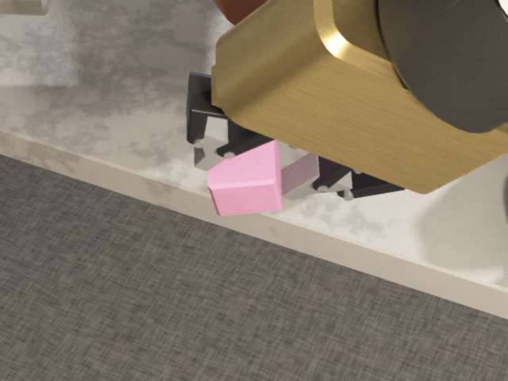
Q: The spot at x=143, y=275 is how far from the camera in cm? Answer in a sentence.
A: The distance from the camera to the spot at x=143, y=275 is 202.9 centimetres.
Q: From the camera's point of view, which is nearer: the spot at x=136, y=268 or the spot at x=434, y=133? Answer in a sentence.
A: Of the spot at x=434, y=133 and the spot at x=136, y=268, the one nearer the lens is the spot at x=434, y=133.
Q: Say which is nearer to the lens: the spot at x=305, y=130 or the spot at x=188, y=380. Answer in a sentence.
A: Looking at the spot at x=305, y=130 and the spot at x=188, y=380, the camera sits closer to the spot at x=305, y=130.
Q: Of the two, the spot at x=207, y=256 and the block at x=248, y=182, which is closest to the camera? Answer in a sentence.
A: Checking the spot at x=207, y=256 against the block at x=248, y=182, the one with less depth is the block at x=248, y=182.
